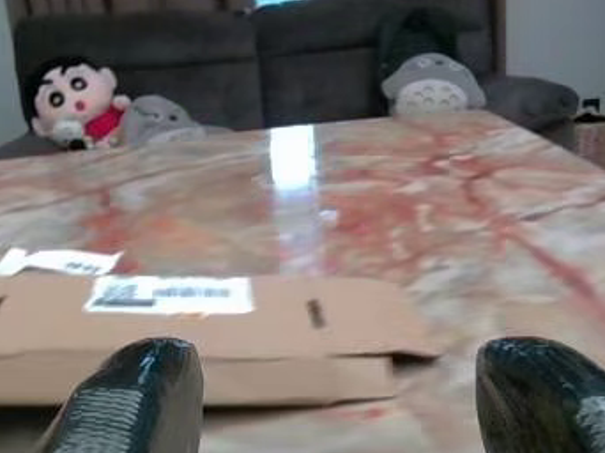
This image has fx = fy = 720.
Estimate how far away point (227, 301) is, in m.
0.43
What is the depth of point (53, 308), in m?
0.40
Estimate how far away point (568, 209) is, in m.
0.60
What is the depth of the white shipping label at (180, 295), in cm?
43.2
